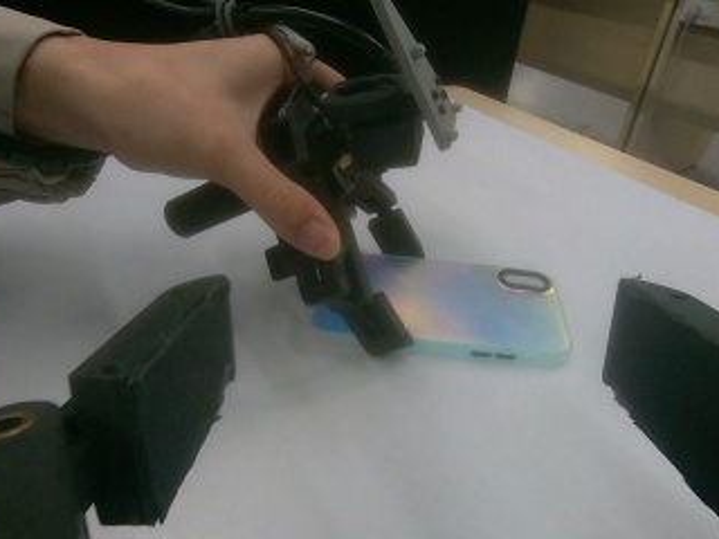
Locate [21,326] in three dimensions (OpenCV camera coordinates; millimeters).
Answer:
(-194, 33, 284)

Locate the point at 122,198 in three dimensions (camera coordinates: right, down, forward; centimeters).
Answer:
(-19.1, -5.7, 40.0)

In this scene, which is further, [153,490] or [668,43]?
[668,43]

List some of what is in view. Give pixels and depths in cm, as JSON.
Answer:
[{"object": "case", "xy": [461, 308], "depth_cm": 29.0}]

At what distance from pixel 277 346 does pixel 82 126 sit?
140 millimetres

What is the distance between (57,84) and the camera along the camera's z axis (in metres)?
0.21

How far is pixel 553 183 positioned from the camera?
0.43 metres

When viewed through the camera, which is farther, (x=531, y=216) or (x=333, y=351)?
(x=531, y=216)

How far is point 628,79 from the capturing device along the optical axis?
158.8 cm

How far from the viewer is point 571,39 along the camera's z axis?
5.591 feet

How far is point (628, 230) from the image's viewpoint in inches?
14.57

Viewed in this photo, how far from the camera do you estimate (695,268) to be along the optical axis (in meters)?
0.33

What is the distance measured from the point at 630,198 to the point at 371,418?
0.32 metres

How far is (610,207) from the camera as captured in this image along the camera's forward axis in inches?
15.64

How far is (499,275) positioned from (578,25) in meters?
1.73

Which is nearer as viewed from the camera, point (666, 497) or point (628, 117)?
point (666, 497)

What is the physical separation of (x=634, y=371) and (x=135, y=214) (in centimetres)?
37.3

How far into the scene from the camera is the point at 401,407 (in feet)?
0.78
